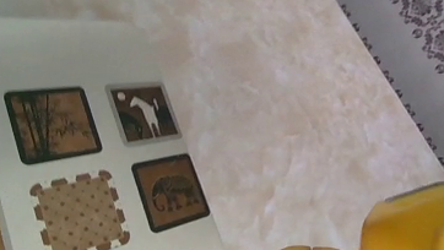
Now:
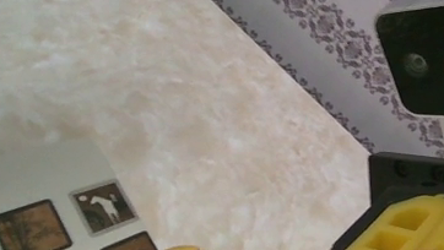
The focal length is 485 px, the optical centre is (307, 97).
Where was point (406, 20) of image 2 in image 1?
moved
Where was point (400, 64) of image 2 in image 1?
moved
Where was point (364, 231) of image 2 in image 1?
moved
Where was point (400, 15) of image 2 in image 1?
moved
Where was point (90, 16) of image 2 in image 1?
out of view
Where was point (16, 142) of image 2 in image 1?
[43, 12]
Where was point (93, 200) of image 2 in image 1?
[133, 102]
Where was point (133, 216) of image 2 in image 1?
[175, 132]
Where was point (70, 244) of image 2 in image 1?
[99, 149]
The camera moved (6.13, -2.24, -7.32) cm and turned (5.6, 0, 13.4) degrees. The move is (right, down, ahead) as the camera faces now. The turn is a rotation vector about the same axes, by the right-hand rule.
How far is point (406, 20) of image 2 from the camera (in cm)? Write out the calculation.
Match in image 1: it moved, so can't triangulate
Depth by eye ≈ 15.8 cm
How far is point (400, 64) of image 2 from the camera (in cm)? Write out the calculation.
Match in image 1: it moved, so can't triangulate
Depth by eye ≈ 16.9 cm
